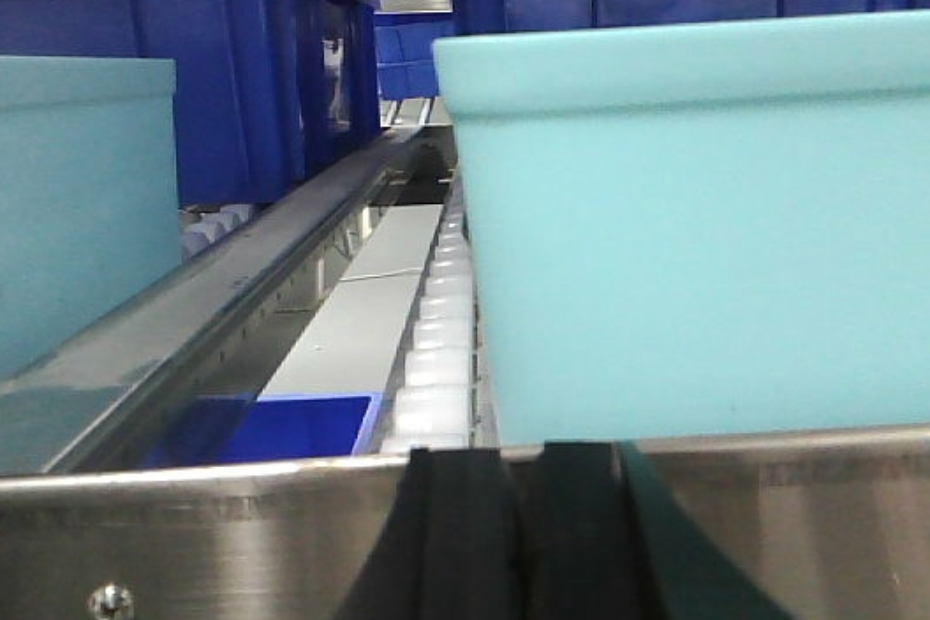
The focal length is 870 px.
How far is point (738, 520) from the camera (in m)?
0.147
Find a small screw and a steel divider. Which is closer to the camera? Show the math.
Small screw: at (113, 601), depth ≈ 19.5 cm
Steel divider: at (219, 317), depth ≈ 34.4 cm
Comparison: 19.5 < 34.4
Closer to the camera: small screw
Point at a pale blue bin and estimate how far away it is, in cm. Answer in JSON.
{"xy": [781, 228], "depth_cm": 22.0}
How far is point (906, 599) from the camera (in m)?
0.201
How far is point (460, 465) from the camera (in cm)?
10.6
